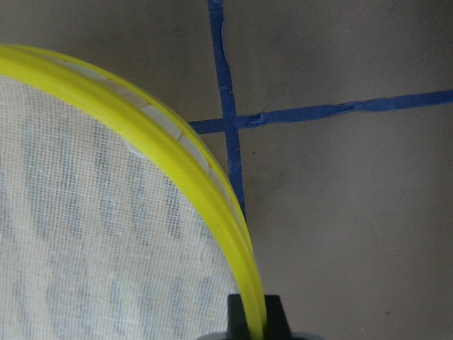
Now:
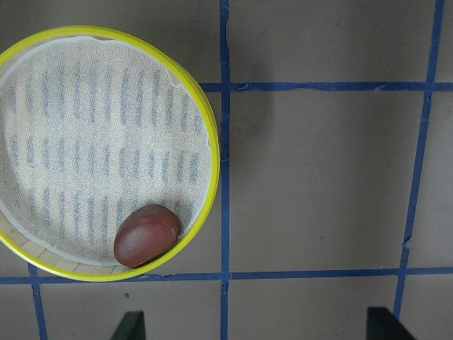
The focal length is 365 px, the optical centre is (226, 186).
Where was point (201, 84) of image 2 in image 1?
[193, 123]
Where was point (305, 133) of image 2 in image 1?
[355, 175]
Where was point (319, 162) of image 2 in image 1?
[379, 214]
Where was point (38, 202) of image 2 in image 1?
out of view
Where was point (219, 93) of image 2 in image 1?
[222, 134]
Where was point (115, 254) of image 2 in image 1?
out of view
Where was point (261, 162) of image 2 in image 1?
[293, 223]
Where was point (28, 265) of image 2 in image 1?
out of view
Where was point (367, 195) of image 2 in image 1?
[450, 249]
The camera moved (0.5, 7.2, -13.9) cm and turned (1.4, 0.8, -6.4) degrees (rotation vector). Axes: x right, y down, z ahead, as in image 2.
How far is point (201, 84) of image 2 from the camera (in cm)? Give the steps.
Same point in image 1: (193, 123)
Lens distortion: small
Without the rotation = (193, 123) rotated by (-1.4, -0.8, 6.4) degrees = (195, 129)
Parallax in y = 129 − 84 = 45 px
Pixels from centre = 129 − 186 = -57 px
Depth = (focal length × move down − pixels from centre × move ahead) ÷ parallax = (365 × 7.2 − (-57) × (-13.9)) ÷ 45 = (2628 − 792.3) ÷ 45 = 1835.7 ÷ 45 = 40.8 cm
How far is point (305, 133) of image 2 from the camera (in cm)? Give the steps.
Same point in image 1: (355, 175)
Lens distortion: small
Without the rotation = (355, 175) rotated by (-1.4, -0.8, 6.4) degrees = (349, 198)
Parallax in y = 198 − 133 = 65 px
Pixels from centre = 198 − 186 = 12 px
Depth = (focal length × move down − pixels from centre × move ahead) ÷ parallax = (365 × 7.2 − 12 × (-13.9)) ÷ 65 = (2628 − (-166.8)) ÷ 65 = 2794.8 ÷ 65 = 43.0 cm
